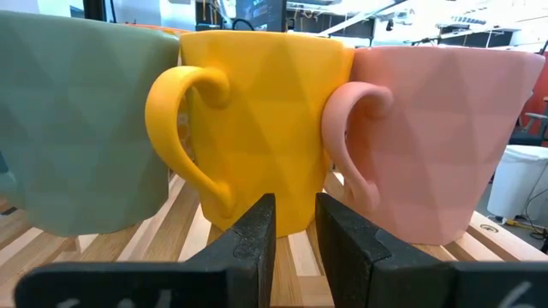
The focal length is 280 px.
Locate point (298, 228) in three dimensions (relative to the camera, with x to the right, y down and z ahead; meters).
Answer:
(0.014, 0.038, 0.147)

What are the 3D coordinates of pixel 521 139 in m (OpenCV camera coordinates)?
(2.801, -0.181, 3.074)

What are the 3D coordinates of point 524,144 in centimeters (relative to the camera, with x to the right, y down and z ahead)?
(283.2, -13.2, 306.5)

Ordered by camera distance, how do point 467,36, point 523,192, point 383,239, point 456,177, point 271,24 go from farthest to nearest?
point 467,36
point 523,192
point 271,24
point 456,177
point 383,239

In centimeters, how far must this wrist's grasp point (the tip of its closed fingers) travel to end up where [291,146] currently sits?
2.7

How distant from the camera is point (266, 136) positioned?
4.70 inches

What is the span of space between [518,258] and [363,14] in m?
5.639

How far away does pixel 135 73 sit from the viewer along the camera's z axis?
4.77 inches

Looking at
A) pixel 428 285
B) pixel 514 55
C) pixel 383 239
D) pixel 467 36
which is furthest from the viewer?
pixel 467 36

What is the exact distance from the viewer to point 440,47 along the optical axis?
111 millimetres

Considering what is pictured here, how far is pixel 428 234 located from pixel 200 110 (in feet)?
0.426

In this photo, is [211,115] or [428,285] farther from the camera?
[211,115]

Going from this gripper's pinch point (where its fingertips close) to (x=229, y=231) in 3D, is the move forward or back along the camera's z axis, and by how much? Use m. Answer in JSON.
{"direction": "back", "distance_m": 0.037}

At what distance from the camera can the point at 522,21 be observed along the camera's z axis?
14.251 ft

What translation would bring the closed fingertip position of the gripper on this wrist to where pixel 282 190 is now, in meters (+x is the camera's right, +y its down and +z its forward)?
(-0.005, -0.002, 0.024)

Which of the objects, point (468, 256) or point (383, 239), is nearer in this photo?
point (383, 239)

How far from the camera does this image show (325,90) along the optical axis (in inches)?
4.74

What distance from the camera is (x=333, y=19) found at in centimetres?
504.8

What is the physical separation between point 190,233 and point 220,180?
39 millimetres

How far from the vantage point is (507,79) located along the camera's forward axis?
0.366ft

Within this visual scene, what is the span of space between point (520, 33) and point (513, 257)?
6.076 m

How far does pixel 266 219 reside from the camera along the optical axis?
0.263 ft

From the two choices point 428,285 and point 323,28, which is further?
point 323,28

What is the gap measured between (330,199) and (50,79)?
11.8cm

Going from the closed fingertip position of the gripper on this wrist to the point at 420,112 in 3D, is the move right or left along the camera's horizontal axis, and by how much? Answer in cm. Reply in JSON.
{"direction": "right", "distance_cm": 5.6}

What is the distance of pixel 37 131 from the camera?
0.116 meters

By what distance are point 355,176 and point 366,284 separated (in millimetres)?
76
